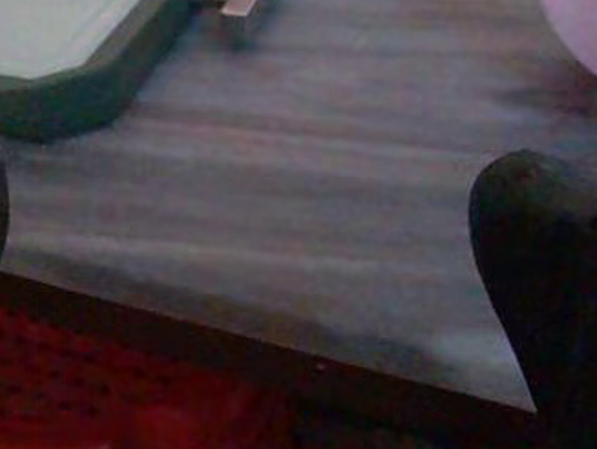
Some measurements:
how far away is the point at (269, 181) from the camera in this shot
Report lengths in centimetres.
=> around 22.4 cm
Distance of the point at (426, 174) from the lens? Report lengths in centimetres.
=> around 23.0 cm
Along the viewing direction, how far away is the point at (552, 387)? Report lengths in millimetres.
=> around 88 mm
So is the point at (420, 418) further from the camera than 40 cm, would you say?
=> no
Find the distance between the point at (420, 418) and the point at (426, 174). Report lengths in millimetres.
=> around 73 mm
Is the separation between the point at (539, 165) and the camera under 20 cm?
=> yes
